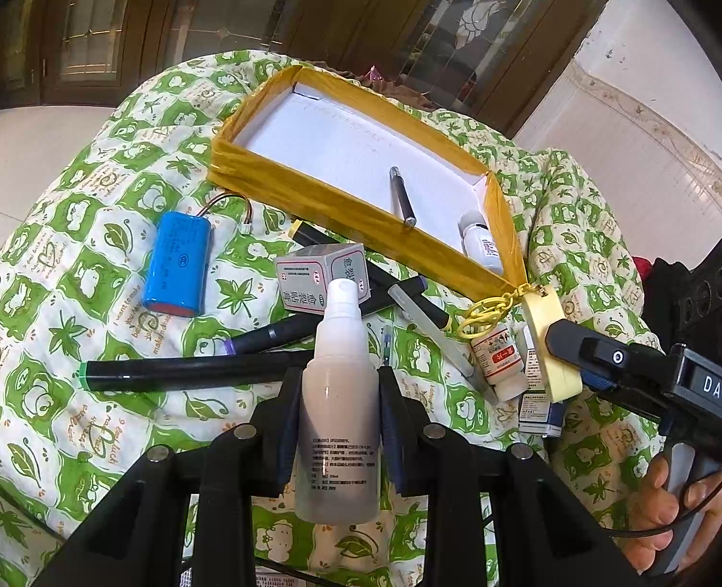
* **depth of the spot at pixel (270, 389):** 0.152 m
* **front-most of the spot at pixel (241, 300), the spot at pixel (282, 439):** The spot at pixel (282, 439)
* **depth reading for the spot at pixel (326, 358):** 0.103 m
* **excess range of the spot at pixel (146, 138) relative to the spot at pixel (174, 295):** 0.044 m
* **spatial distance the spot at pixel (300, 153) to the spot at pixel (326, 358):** 0.228 m
